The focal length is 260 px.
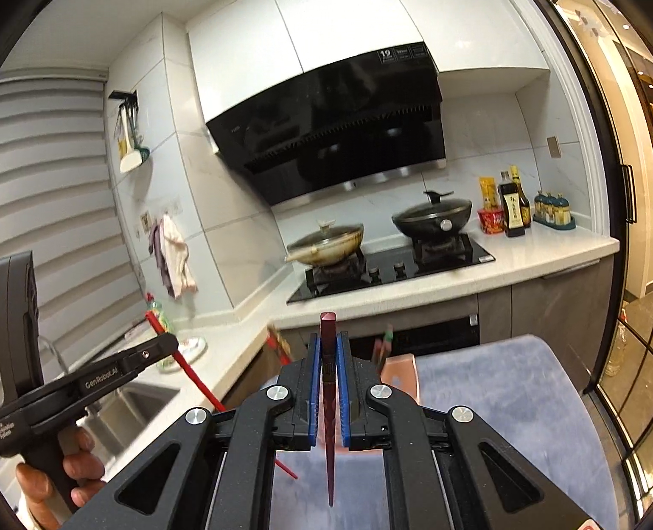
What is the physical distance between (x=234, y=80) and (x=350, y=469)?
1.246m

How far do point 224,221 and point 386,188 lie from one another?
0.755 m

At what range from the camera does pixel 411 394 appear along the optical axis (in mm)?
327

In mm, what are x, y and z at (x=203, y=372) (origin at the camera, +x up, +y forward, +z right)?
(-292, 623, -340)

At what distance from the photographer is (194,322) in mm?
975

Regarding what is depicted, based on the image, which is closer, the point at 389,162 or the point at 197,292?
the point at 197,292

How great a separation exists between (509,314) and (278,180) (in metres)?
1.100

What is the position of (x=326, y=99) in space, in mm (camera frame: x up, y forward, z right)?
(593, 806, 0)

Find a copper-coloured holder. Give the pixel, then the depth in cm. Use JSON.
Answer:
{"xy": [399, 375], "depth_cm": 35.0}

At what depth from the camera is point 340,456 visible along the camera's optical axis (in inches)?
13.82

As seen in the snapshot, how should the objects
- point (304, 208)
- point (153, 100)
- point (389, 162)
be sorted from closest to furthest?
point (153, 100), point (389, 162), point (304, 208)

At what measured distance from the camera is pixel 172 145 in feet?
2.525

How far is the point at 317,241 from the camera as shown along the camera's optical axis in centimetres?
96.2

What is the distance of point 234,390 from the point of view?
0.613 meters

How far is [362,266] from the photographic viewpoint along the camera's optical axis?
42.50 inches

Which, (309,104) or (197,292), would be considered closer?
(309,104)

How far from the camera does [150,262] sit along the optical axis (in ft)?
3.145

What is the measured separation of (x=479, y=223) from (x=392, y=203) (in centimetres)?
44.8

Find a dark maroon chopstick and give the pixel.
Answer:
(328,331)
